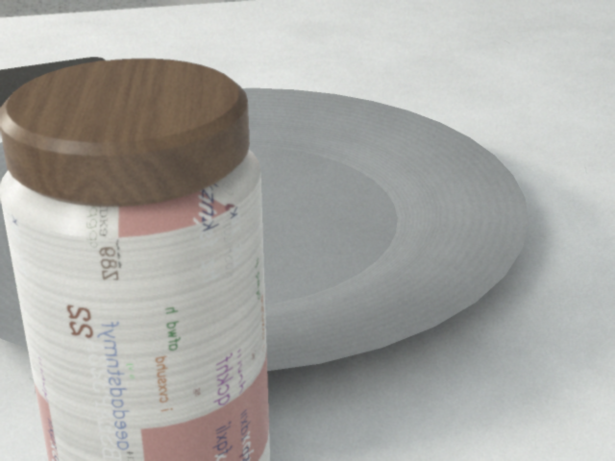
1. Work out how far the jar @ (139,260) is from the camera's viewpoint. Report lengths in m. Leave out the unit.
0.207
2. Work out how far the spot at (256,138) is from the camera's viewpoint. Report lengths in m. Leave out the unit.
0.480
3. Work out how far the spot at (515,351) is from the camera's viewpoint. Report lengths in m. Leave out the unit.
0.334
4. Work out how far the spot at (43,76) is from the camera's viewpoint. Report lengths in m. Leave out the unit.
0.232
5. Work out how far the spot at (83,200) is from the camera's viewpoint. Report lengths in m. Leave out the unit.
0.202
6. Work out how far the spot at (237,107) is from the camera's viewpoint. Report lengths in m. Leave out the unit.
0.216
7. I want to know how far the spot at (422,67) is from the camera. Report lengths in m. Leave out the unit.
0.587
